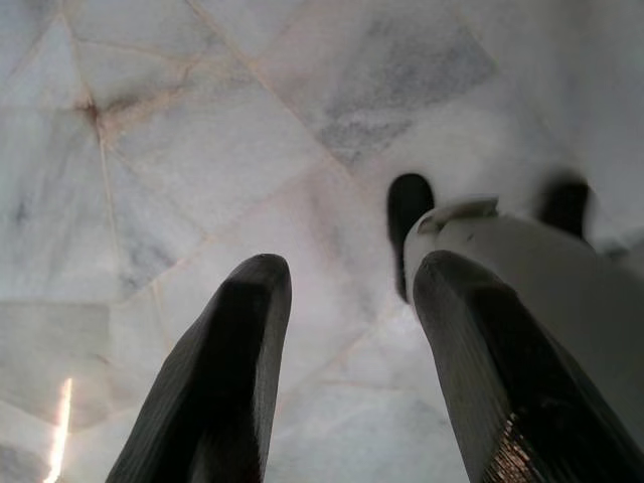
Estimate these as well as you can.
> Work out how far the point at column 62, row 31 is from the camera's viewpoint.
61.8cm.
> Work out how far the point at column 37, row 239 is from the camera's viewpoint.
69.9cm.
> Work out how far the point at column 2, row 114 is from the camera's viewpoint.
65.4cm.
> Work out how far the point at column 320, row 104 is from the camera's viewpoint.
60.7cm.
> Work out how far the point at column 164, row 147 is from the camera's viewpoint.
64.1cm.
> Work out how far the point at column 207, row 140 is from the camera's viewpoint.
63.2cm.
